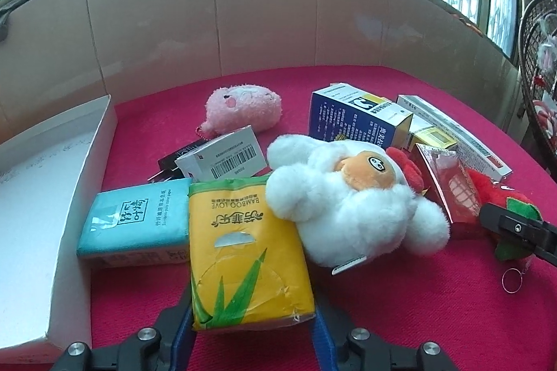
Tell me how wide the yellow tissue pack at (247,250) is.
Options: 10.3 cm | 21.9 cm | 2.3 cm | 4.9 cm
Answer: 4.9 cm
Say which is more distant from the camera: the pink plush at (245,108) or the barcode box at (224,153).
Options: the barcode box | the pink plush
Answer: the pink plush
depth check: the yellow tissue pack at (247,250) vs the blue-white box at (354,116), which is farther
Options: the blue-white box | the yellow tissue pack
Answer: the blue-white box
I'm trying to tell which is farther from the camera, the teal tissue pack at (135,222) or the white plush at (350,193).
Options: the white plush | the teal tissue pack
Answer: the teal tissue pack
